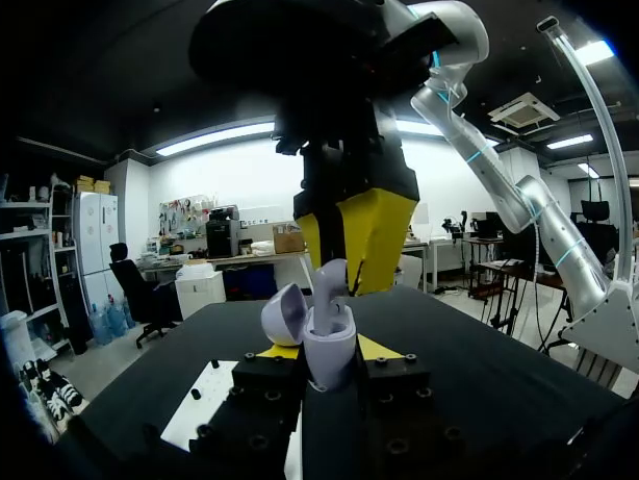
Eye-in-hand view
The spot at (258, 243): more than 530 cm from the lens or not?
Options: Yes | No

No

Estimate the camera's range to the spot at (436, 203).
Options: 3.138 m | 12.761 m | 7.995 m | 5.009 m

3.138 m

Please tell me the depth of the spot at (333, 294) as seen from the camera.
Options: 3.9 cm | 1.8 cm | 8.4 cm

8.4 cm

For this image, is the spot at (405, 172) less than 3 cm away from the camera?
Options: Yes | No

No

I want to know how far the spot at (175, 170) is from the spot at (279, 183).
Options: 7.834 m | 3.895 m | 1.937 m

1.937 m

